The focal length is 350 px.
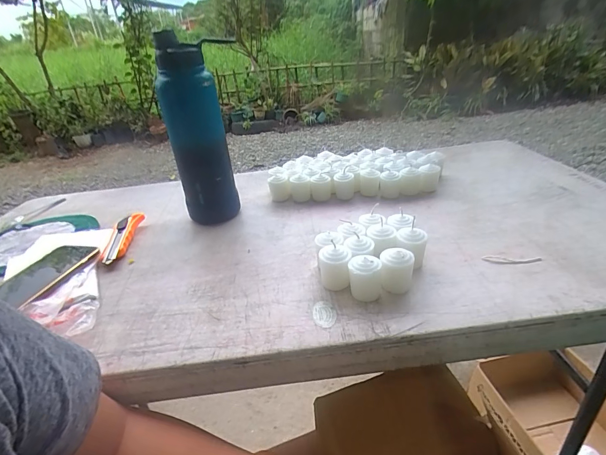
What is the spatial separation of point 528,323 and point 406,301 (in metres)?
0.12

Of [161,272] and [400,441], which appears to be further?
[161,272]

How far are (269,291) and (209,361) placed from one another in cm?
11.1

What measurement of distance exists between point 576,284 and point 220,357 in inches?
16.01

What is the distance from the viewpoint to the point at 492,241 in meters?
0.49

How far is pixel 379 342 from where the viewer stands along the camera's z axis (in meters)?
0.36

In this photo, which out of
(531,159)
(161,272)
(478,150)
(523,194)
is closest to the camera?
(161,272)

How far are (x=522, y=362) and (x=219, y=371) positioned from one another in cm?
107.1

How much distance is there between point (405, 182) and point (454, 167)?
0.19 m

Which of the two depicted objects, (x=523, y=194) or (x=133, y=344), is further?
(x=523, y=194)

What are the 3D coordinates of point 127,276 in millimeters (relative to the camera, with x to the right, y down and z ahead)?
(-247, 69, 489)

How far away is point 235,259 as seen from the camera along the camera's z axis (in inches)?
19.73

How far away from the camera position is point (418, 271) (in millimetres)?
441

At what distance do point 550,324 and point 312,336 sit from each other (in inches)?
9.87

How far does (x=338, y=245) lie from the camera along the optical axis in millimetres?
432

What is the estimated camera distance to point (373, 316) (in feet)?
1.25

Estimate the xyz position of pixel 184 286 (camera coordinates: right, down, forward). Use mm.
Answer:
(-155, 77, 453)

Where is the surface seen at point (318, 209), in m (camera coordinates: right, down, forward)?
(0.029, -0.033, 0.626)

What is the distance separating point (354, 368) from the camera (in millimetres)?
365

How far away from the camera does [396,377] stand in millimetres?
446

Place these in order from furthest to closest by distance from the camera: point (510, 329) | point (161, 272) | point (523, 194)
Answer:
1. point (523, 194)
2. point (161, 272)
3. point (510, 329)

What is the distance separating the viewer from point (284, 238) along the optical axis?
545 millimetres

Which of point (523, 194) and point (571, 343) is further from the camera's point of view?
point (523, 194)
